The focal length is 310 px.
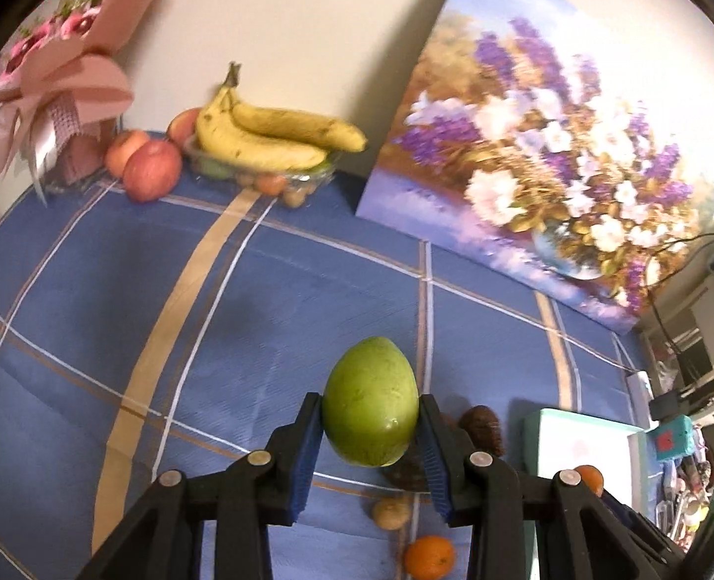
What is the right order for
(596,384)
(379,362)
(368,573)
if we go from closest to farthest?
(379,362)
(368,573)
(596,384)

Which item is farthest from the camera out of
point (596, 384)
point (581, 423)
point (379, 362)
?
point (596, 384)

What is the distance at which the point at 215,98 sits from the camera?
0.295 meters

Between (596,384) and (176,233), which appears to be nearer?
(176,233)

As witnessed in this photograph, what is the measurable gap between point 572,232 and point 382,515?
42.0 cm

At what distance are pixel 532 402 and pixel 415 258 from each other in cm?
22.0

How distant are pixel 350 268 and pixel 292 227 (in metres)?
0.083

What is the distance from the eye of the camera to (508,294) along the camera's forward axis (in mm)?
381

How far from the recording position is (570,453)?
0.255 meters

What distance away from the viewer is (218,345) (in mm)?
228

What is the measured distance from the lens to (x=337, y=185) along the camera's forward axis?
41.3cm

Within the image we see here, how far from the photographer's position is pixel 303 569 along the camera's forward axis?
0.142 m

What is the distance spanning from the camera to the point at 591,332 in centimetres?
41.2

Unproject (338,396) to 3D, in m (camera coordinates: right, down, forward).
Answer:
(-0.007, 0.037, 0.101)

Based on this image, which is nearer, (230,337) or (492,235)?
(230,337)

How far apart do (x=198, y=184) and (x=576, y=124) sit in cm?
47.9

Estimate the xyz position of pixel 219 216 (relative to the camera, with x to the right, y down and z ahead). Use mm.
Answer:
(-154, -85, 311)

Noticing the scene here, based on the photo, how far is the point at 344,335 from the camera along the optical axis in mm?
269

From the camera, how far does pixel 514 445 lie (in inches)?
9.75

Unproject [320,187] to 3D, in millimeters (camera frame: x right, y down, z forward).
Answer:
(-50, -141, 397)

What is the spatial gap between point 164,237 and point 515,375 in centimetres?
41.4

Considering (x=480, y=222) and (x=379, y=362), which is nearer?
(x=379, y=362)

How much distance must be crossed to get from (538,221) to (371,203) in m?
0.226
